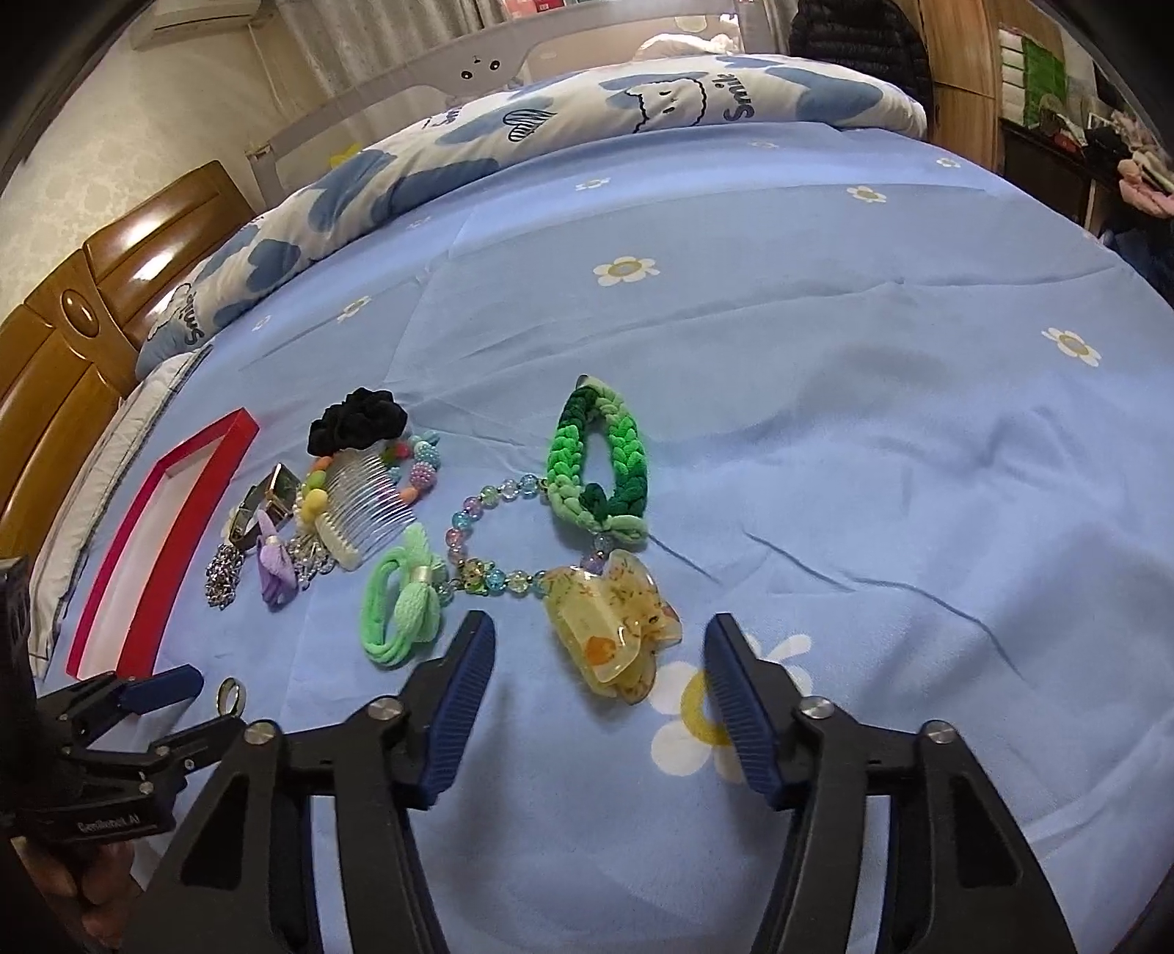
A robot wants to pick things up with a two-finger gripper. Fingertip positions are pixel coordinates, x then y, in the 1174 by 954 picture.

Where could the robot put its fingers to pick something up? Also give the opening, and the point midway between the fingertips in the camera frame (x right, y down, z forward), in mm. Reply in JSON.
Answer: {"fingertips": [[531, 492], [654, 426]], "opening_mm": 58, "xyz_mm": [-1, -19, 185]}

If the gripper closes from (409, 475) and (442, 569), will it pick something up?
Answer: No

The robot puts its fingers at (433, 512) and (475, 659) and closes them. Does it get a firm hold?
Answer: No

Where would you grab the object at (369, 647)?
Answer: [[351, 673], [463, 528]]

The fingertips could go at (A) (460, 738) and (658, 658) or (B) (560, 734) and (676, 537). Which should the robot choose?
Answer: B

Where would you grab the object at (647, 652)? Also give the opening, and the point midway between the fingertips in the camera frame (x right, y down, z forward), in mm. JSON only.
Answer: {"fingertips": [[541, 670], [693, 580]], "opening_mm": 55, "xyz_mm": [6, 37, 135]}

